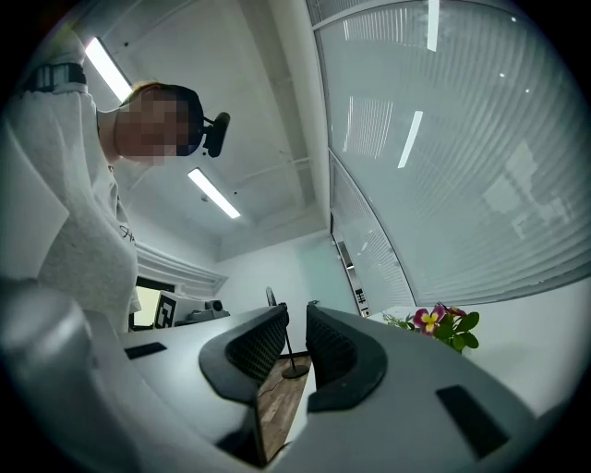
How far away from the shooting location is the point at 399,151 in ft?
1.55

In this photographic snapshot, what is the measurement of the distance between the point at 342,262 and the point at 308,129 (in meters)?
2.39

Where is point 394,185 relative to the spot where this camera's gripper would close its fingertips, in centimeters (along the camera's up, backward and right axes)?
(32.5, -49.5, 49.7)

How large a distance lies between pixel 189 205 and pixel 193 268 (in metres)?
1.33

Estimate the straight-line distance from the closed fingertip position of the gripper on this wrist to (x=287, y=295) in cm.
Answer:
279.6

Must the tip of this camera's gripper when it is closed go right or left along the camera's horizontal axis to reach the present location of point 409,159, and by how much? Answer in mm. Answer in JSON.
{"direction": "right", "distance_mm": 466}

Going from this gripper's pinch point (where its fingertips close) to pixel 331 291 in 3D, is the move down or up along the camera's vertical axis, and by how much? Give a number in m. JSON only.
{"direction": "down", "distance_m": 0.949}

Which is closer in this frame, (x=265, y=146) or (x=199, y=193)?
(x=265, y=146)

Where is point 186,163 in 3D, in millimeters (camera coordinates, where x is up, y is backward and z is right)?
(1214, -1726, -1785)

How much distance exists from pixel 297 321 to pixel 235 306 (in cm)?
142.5

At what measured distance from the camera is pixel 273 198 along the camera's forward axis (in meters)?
3.21

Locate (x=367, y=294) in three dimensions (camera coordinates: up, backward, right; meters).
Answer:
(-0.668, -1.530, 0.836)

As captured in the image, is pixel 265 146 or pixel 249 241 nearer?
pixel 265 146

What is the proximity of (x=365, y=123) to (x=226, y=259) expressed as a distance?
12.284 ft

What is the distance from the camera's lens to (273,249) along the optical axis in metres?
3.20

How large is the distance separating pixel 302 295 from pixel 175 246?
9.062 ft

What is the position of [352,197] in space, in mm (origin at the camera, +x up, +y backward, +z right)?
(390, -1233, 509)

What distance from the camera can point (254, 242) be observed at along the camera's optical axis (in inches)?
134.26

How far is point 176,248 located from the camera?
233.2cm

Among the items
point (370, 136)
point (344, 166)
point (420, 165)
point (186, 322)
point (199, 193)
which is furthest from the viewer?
point (199, 193)

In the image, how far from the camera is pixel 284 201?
134.55 inches

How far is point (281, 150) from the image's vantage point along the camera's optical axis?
84.69 inches

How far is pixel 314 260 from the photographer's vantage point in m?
2.88

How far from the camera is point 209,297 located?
9.591ft

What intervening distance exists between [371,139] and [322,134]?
2.734 ft

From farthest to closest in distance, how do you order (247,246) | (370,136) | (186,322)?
1. (247,246)
2. (370,136)
3. (186,322)
